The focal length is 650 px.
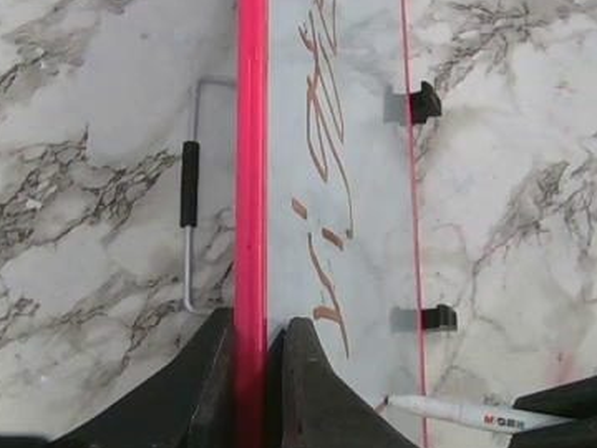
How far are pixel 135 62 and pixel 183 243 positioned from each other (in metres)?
0.118

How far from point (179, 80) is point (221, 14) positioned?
0.195 ft

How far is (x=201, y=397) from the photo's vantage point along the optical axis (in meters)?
0.096

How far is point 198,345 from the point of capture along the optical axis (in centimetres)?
12.2

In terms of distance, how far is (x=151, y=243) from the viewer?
380 millimetres

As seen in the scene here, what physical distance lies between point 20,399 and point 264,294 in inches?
10.16

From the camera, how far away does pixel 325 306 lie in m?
0.183

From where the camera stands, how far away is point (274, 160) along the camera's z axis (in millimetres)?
148

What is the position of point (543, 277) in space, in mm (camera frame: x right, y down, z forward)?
(180, 40, 479)

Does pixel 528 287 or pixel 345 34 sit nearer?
pixel 345 34

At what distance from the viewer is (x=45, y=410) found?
33.6 centimetres

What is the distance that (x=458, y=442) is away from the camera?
418 millimetres

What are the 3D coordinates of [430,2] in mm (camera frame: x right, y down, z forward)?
(101, -170, 508)

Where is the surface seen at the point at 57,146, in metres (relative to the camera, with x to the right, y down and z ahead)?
(-0.140, -0.044, 0.374)

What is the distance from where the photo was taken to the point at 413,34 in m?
0.493

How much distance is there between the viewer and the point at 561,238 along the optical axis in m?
0.494

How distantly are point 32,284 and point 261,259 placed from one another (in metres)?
0.260

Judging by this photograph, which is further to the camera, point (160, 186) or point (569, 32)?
point (569, 32)

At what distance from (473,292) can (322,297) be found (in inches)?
11.72

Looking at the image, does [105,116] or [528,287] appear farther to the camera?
[528,287]

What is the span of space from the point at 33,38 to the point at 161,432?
0.362 m

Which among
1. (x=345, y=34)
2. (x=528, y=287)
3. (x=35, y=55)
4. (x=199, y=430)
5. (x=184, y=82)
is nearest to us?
(x=199, y=430)

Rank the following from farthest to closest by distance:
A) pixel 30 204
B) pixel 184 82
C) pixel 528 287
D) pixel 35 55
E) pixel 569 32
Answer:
pixel 569 32 → pixel 528 287 → pixel 184 82 → pixel 35 55 → pixel 30 204
